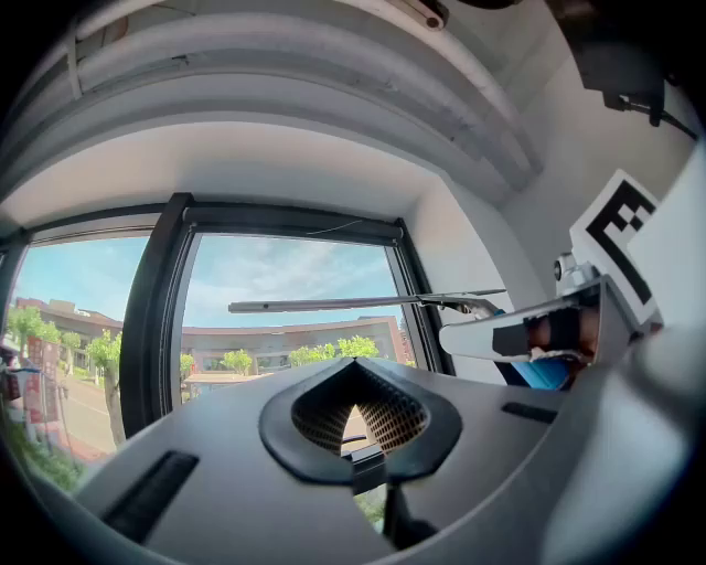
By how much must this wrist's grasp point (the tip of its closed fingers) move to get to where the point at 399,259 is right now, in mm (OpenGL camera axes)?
(186, 136, -569)

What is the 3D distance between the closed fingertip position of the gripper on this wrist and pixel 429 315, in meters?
0.535

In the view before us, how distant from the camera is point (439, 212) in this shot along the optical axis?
55.4 cm

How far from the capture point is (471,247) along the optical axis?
1.499 ft

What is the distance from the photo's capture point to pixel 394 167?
0.489 m

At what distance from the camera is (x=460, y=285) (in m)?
0.490

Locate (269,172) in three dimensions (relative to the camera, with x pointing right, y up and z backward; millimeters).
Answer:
(-261, 334, -435)

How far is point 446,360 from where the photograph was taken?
490 millimetres

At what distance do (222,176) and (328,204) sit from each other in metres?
0.382

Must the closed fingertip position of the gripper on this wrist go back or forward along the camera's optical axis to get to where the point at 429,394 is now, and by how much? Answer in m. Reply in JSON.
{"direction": "back", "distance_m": 0.050}

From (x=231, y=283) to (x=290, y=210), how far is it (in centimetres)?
32.5

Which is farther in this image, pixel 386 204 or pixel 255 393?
pixel 386 204

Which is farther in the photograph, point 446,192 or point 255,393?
point 446,192

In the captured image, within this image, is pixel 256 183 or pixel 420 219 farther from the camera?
pixel 420 219

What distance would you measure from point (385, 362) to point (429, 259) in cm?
58.8

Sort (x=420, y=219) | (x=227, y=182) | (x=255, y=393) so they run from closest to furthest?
1. (x=255, y=393)
2. (x=227, y=182)
3. (x=420, y=219)

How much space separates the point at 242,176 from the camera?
0.417 m

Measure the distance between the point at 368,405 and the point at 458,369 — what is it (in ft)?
1.797

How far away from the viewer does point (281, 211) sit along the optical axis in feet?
1.689

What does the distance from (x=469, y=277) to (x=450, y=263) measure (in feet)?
0.277

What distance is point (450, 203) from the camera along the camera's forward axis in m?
0.510

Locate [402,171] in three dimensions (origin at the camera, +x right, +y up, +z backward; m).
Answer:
(0.169, 0.376, -0.508)

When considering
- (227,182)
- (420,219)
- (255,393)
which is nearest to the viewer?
(255,393)

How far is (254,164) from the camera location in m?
0.398

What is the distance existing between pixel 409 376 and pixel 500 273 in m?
0.518

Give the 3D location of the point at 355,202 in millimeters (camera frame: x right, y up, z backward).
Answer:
(9, 299, -610)

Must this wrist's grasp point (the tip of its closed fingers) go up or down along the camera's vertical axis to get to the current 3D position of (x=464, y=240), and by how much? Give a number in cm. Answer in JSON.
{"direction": "up", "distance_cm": 18.2}
